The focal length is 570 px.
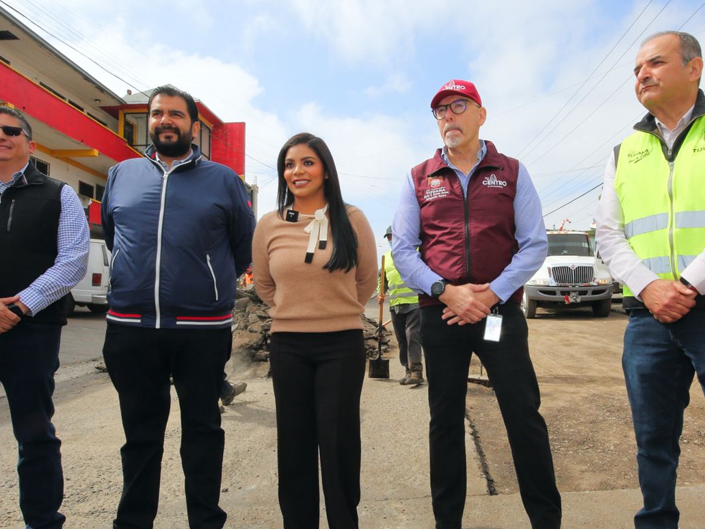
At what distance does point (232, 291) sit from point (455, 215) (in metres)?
1.16

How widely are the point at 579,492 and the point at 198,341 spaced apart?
2.20 meters

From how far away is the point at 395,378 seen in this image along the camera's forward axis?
7099 mm

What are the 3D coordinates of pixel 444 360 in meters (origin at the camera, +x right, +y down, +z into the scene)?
(0.41, 0.43, 2.48)

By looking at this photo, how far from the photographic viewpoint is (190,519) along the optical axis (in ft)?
8.73

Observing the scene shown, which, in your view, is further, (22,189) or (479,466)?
(479,466)

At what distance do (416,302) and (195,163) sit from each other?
3598mm

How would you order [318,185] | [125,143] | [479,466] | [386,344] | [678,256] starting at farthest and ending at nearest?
[125,143]
[386,344]
[479,466]
[318,185]
[678,256]

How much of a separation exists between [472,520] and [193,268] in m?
1.84

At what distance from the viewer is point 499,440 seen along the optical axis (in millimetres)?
4076

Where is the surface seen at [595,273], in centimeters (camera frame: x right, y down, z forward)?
(601, 22, 1349)

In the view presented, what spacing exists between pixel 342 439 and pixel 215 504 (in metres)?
0.74

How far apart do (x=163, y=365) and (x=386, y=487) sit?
4.96ft

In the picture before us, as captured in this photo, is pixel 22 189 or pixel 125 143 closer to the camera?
pixel 22 189

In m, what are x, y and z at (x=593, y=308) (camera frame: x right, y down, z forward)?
(6.22, 1.14, 13.99)

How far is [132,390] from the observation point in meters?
2.66

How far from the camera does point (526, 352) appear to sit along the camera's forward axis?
94.1 inches

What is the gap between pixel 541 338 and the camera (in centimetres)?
999

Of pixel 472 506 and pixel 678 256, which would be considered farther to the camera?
pixel 472 506

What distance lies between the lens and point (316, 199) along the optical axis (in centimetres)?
270

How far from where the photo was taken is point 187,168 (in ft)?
9.40

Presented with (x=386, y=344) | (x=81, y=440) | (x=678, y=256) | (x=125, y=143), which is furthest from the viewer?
(x=125, y=143)

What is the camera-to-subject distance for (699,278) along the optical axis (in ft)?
6.16
